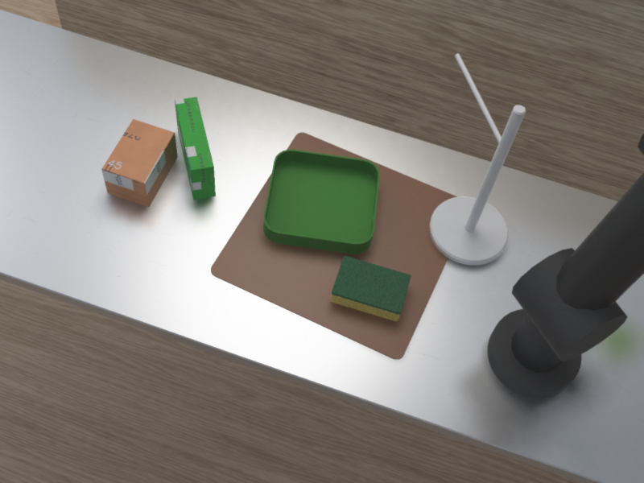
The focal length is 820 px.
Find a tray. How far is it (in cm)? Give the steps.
Pixel: (321, 201)
Edge pixels: (268, 194), (375, 209)
Span in pixels = √((375 − 268)² + (209 − 194)²) = 108 px
Physical span ≈ 18.9 cm
Depth = focal length × physical span ÷ span in pixels = 820 × 18.9 ÷ 108 = 143.5 cm
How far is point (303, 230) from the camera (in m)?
1.394
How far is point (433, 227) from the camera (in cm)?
140.5
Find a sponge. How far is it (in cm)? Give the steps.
Pixel: (370, 288)
Edge pixels: (336, 278), (404, 298)
Span in pixels = √((404 − 336)² + (298 − 278)²) = 71 px
Physical span ≈ 11.3 cm
Depth = focal length × physical span ÷ span in pixels = 820 × 11.3 ÷ 71 = 130.5 cm
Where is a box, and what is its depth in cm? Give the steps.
Pixel: (195, 148)
Edge pixels: (184, 98), (206, 197)
Span in pixels = √((206 − 184)² + (197 − 98)²) = 101 px
Physical span ≈ 17.6 cm
Depth = focal length × physical span ÷ span in pixels = 820 × 17.6 ÷ 101 = 142.9 cm
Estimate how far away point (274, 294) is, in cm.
132.9
